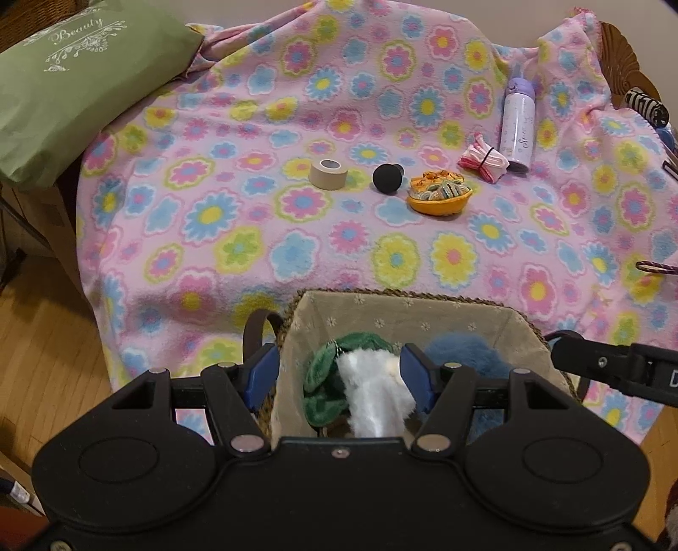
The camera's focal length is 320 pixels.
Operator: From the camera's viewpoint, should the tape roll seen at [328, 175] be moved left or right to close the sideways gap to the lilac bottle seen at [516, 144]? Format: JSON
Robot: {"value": "right"}
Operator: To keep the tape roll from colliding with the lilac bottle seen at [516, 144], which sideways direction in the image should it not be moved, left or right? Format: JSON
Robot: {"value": "right"}
